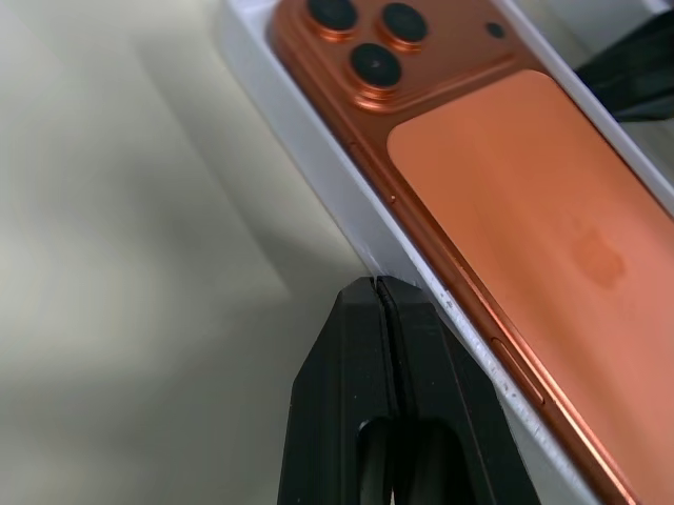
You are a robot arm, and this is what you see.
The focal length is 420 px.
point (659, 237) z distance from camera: 10.3 cm.
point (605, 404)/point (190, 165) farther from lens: Point (190, 165).
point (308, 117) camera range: 9.9 cm.
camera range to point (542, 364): 8.5 cm.
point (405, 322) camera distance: 7.0 cm.
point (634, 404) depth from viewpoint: 8.6 cm.
